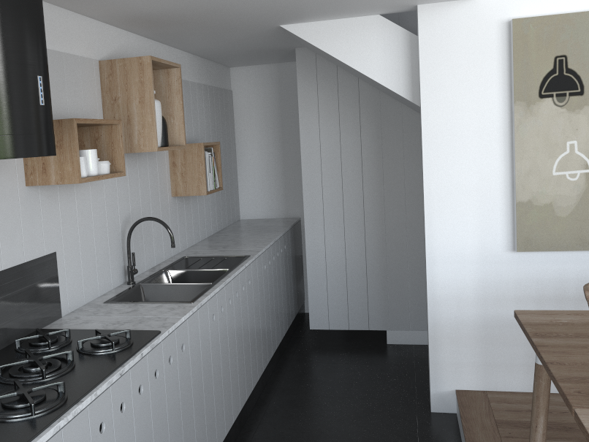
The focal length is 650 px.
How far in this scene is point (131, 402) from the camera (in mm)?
2192

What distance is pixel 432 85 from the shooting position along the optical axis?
3583 mm

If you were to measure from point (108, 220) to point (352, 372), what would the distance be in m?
2.08

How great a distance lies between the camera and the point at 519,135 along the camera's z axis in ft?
11.5

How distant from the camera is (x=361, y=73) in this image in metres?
3.86

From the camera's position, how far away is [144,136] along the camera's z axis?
324 cm

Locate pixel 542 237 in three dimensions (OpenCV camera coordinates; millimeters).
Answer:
(1302, 83, 3547)

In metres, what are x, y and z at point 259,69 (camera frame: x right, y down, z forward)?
(-0.32, -1.37, 5.80)

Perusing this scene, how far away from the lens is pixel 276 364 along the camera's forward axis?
4.68 metres

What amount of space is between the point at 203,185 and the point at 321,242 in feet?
4.05

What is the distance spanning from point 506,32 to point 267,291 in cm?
218

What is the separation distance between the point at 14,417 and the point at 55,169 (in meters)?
1.10

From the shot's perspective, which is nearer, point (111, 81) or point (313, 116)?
point (111, 81)

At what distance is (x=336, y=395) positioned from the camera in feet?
13.5

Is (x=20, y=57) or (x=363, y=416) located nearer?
(x=20, y=57)

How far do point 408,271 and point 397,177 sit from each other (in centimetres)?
71

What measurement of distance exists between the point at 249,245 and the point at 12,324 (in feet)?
7.24

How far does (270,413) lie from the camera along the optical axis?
3876 millimetres

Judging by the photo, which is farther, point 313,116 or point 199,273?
point 313,116

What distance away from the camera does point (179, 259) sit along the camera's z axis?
13.4 ft

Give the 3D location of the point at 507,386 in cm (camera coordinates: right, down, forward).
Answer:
(118, 92, 374)

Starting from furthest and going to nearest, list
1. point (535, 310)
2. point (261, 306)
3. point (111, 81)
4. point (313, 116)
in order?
1. point (313, 116)
2. point (261, 306)
3. point (111, 81)
4. point (535, 310)

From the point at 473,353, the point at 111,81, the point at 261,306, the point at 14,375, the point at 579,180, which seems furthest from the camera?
the point at 261,306
